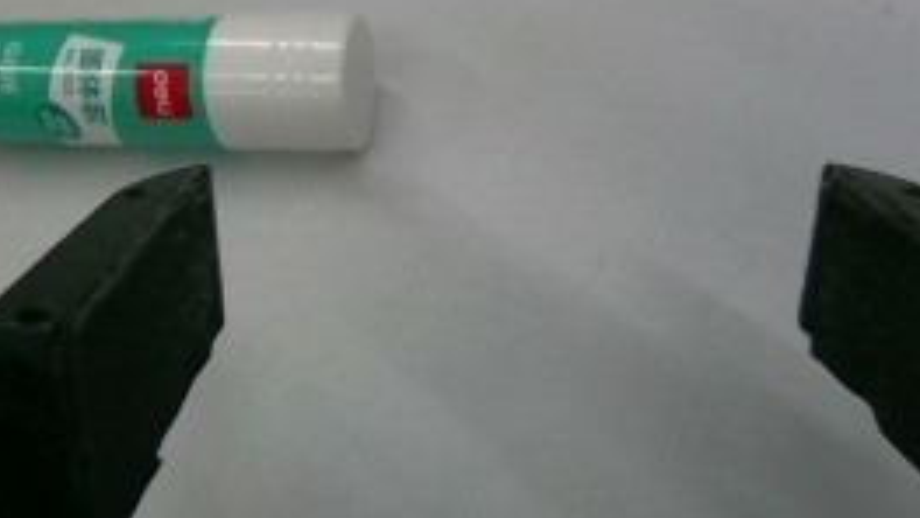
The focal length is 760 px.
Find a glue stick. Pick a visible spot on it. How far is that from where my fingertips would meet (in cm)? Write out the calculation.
Where the fingertips would meet: at (503, 197), depth: about 11.2 cm
Glue stick: at (239, 82), depth: about 13.2 cm
Ahead = object depth - fingertip depth = 13.2 - 11.2 = 2.0 cm
Right of the fingertips: about -4.4 cm
Down from the fingertips: about -1.9 cm
Distance = sqrt(ahead^2 + right^2 + down^2) = sqrt(2.0^2 + (-4.4)^2 + (-1.9)^2) = 5.2 cm
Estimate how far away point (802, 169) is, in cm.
13.6
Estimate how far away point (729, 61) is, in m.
0.15
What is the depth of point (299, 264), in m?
0.14
